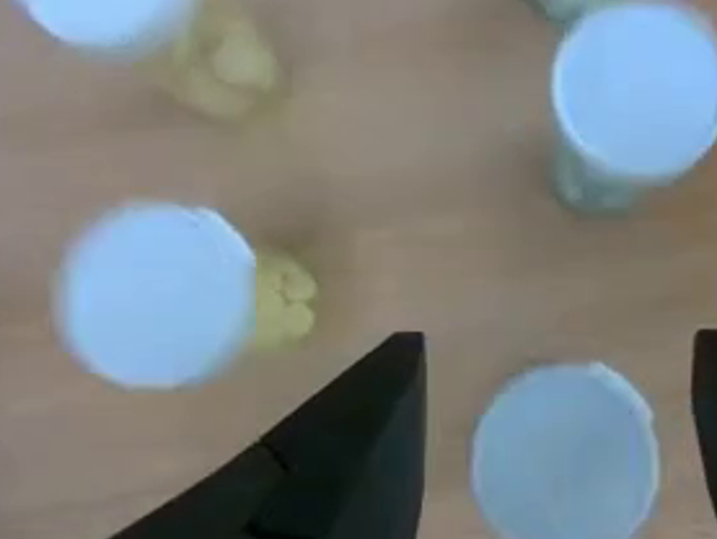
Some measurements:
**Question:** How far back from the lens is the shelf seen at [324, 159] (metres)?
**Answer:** Maybe 0.187 metres.

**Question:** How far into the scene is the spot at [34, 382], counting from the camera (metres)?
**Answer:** That's 0.195 metres.

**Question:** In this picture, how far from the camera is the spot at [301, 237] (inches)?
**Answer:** The depth is 7.4 inches.

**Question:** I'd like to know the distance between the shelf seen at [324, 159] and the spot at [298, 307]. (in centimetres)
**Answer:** Straight line: 3.2 centimetres.

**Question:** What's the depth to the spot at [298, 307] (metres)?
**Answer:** About 0.184 metres from the camera.

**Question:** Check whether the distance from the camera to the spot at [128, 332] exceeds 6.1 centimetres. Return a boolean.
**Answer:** true

